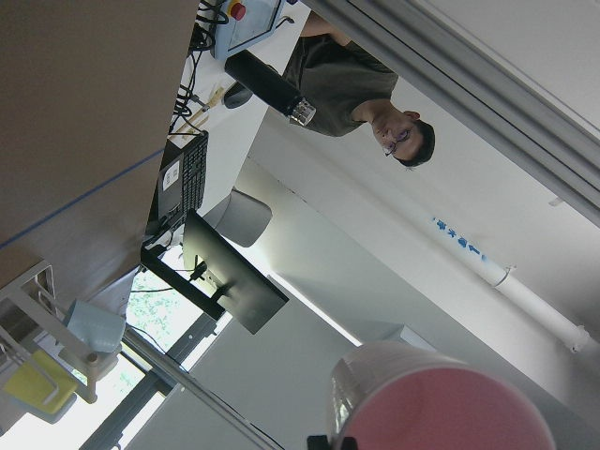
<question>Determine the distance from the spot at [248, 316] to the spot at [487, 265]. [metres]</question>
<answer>I get 1.719 m.</answer>
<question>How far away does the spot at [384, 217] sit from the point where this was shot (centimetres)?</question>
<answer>Close to 257.4 cm.</answer>
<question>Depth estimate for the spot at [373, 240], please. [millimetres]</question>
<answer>That's 2458 mm.</answer>
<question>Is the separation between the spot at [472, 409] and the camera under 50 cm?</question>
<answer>yes</answer>
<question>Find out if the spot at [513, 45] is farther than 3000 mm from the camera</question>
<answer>no</answer>
